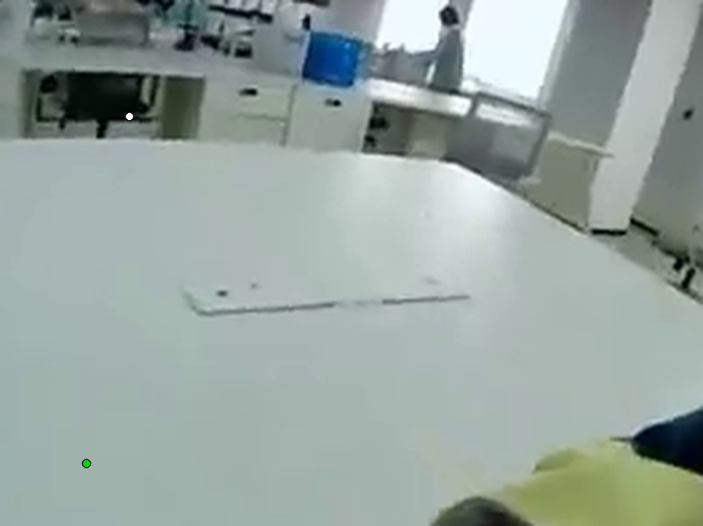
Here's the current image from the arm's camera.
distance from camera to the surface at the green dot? 28.1cm
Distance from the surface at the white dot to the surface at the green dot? 315.3cm
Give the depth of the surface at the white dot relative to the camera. 304.7cm
